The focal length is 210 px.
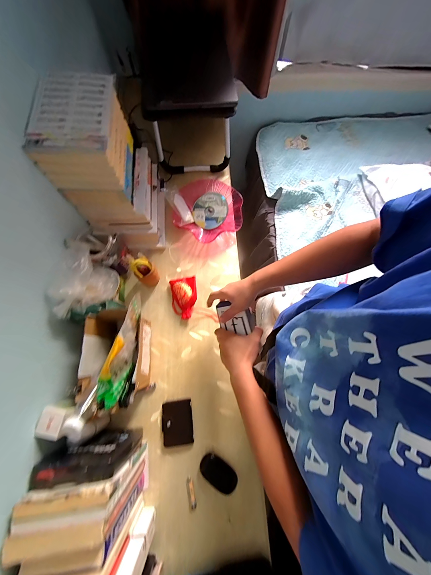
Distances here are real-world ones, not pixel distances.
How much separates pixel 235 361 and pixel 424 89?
157.0 cm

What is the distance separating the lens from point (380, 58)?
3.052 ft

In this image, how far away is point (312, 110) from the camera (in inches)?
41.70

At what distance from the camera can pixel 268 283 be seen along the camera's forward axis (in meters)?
0.425

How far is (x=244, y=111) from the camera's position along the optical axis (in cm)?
109.5

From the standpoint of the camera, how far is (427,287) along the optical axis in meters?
0.190

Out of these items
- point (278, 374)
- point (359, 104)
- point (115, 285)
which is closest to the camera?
point (278, 374)

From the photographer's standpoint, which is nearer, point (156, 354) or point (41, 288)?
point (156, 354)

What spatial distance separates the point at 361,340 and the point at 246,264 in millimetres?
1193

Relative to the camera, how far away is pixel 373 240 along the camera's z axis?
331mm

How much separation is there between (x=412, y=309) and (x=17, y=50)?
138.1 cm

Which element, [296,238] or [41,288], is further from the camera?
[296,238]

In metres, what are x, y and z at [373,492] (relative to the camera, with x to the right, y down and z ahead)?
(0.137, 0.177, 0.180)

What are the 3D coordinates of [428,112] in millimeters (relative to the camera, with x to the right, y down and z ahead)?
(1119, -918, 1093)

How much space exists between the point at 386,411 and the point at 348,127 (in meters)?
1.457

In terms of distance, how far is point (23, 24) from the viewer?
2.368 ft

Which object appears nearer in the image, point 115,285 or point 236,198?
point 115,285

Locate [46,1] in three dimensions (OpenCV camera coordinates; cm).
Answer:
(-56.1, -94.8, 69.0)

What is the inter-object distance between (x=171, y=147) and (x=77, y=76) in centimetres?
36.3

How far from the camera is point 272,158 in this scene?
1.062m

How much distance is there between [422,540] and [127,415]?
566 mm

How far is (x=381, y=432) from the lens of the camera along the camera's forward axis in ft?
0.632

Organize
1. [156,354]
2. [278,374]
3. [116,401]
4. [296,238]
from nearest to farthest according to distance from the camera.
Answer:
[278,374]
[116,401]
[156,354]
[296,238]
